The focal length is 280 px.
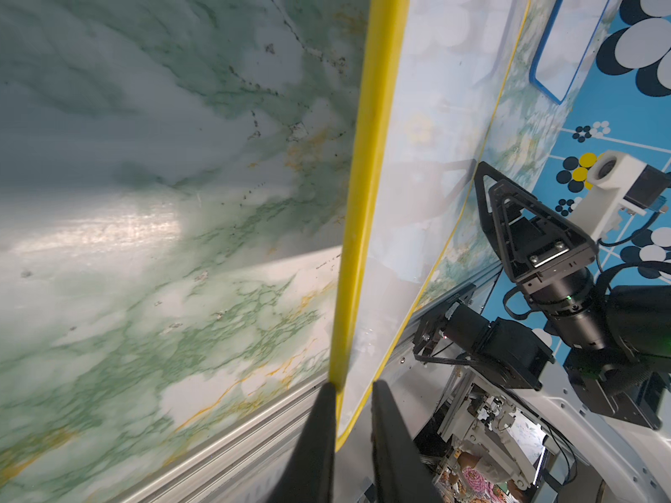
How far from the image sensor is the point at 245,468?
0.875 ft

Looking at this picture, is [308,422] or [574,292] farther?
[574,292]

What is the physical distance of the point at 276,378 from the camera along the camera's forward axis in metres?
0.237

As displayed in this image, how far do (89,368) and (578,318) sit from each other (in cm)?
36.4

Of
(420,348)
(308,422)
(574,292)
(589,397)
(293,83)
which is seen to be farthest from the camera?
(420,348)

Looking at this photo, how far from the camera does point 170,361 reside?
0.522 feet

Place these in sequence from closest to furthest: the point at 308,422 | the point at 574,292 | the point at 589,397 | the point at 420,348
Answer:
the point at 308,422 → the point at 574,292 → the point at 589,397 → the point at 420,348

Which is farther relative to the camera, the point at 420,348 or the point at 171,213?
the point at 420,348

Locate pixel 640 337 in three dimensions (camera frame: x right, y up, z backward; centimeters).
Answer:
(26.5, -7.0, -23.6)

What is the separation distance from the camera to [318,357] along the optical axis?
0.887ft

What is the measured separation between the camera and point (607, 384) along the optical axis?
10.46 inches

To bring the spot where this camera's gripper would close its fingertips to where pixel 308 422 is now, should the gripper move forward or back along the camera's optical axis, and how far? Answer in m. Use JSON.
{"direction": "back", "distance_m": 0.021}

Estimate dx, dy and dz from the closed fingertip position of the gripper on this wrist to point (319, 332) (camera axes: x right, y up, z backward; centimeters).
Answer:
(-1.8, -2.0, -15.5)

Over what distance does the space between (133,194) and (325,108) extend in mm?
98

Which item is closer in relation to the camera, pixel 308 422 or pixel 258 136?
pixel 308 422

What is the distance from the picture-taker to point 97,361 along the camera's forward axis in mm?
133

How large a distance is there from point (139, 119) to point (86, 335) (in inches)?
3.43

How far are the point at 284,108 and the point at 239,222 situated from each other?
2.29 inches

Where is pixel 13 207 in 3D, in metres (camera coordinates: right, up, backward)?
(-0.101, 0.013, -0.093)

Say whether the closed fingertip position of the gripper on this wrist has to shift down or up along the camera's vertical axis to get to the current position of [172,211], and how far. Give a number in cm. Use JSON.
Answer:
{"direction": "up", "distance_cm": 6.3}

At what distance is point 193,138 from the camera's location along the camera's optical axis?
117 mm

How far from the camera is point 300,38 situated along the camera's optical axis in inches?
4.94

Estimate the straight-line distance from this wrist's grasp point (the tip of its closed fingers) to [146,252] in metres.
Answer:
0.101

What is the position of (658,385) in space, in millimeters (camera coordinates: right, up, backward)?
(311, -122, -263)

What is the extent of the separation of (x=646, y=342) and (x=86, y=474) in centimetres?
40.4

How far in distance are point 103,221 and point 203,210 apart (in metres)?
0.036

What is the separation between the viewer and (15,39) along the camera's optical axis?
77mm
